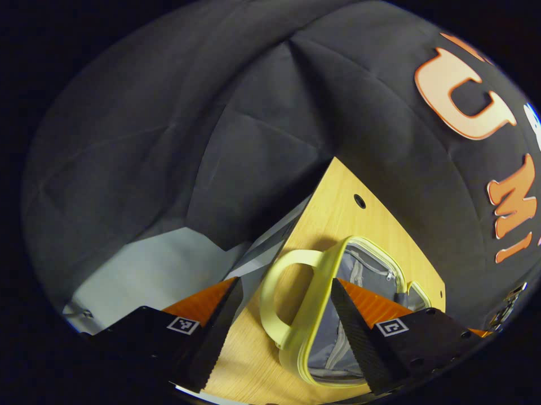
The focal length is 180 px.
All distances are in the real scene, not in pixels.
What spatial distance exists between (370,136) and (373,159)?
9.1 centimetres

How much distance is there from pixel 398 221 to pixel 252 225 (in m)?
0.654

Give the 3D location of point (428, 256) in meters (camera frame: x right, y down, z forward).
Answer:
(0.702, 0.277, 0.546)

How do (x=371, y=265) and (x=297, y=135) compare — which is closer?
(x=371, y=265)

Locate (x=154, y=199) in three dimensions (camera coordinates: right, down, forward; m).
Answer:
(-0.463, -0.013, 0.609)

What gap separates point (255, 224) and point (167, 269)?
1.876 feet

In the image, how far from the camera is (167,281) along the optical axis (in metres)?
0.761

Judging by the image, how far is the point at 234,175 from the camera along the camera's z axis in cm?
66.8

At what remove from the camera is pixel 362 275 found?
0.872 ft

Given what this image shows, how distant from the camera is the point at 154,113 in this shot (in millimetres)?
327

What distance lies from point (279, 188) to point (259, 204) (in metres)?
0.123

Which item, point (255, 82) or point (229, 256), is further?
point (229, 256)

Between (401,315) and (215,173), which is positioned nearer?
(401,315)

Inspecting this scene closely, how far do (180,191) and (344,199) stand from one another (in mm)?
631

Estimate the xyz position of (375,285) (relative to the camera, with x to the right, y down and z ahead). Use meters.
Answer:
(0.193, 0.178, 0.263)

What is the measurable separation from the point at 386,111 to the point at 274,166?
443mm

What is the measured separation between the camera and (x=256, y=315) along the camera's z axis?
17.1 cm

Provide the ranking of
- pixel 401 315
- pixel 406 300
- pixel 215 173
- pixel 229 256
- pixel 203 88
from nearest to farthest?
pixel 401 315 < pixel 406 300 < pixel 203 88 < pixel 215 173 < pixel 229 256

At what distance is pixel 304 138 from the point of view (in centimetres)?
57.1

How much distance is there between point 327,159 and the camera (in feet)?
2.000

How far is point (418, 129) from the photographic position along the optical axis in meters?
0.361

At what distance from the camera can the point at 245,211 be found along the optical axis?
0.794 metres

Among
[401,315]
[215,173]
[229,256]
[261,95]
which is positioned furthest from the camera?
[229,256]
